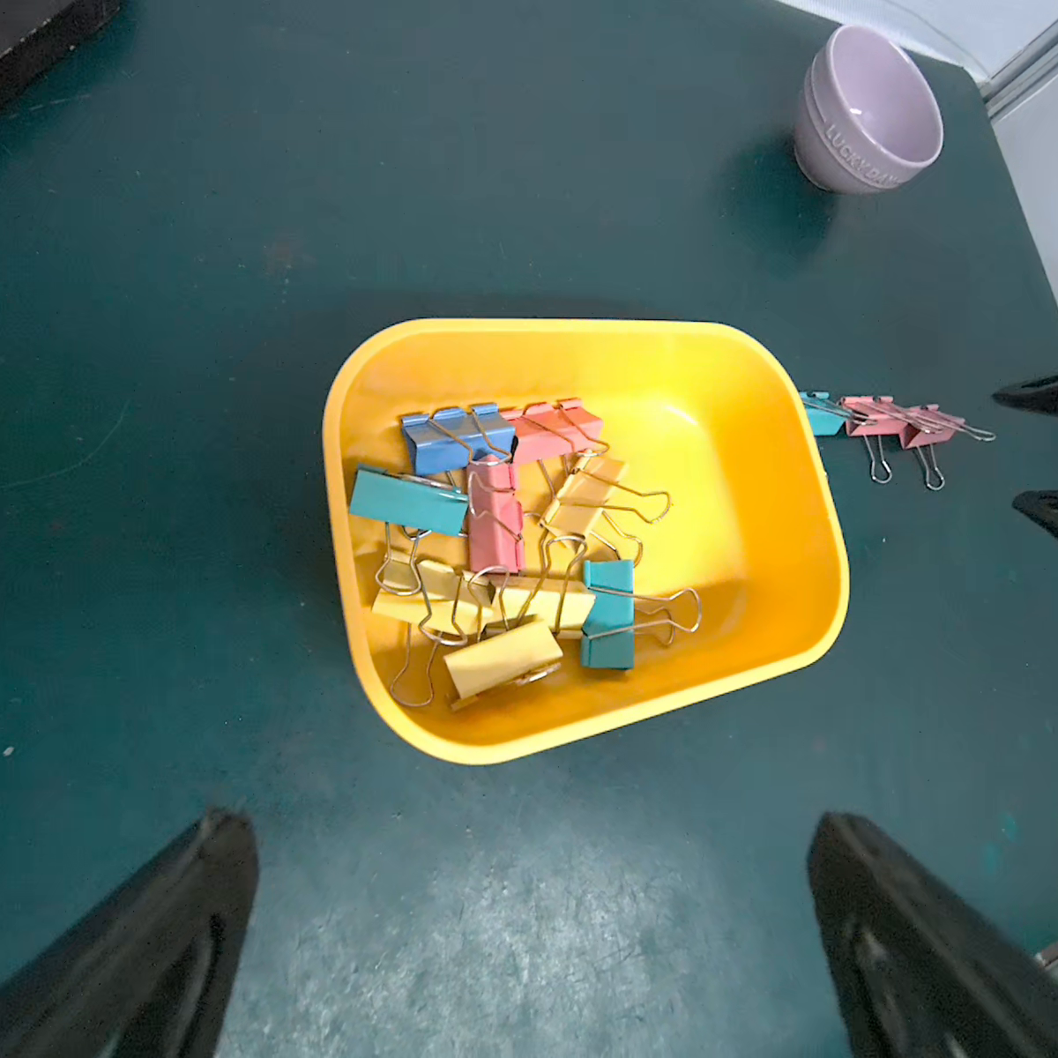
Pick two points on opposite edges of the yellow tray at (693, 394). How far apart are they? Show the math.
True span ~ 15.9 cm
Opposite edges: (528, 320), (628, 723)
Span in the image = sqrt((628 - 528)**2 + (723 - 320)**2) = 415 px
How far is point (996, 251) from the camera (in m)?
0.545
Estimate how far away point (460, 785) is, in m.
0.263
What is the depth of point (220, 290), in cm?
27.5
